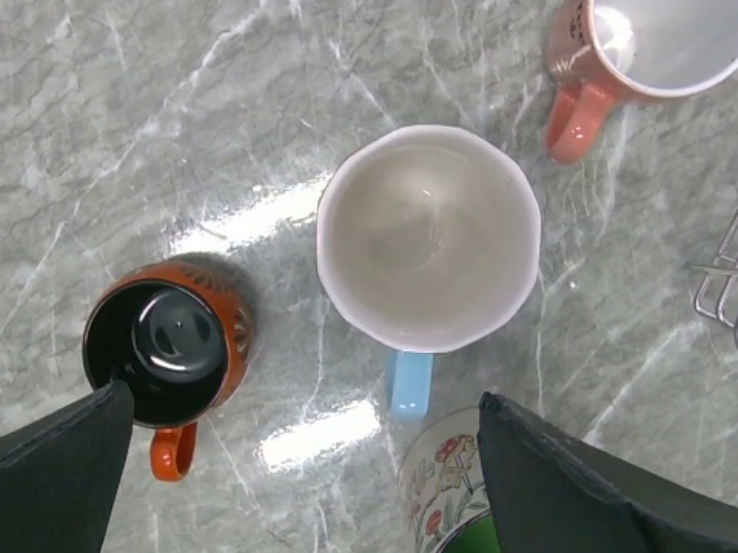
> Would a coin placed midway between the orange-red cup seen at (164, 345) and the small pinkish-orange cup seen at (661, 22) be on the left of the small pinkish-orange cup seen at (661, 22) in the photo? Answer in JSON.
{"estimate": "yes"}
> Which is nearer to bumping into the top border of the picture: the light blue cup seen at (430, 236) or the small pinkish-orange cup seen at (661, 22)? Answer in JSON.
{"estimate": "the small pinkish-orange cup"}
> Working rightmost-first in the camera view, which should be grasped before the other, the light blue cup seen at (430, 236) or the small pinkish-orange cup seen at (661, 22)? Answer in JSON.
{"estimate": "the small pinkish-orange cup"}
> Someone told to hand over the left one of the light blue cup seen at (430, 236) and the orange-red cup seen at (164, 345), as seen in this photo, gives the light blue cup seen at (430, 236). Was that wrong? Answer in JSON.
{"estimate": "yes"}
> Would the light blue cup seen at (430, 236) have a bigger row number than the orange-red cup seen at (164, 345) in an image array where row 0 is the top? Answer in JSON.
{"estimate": "no"}
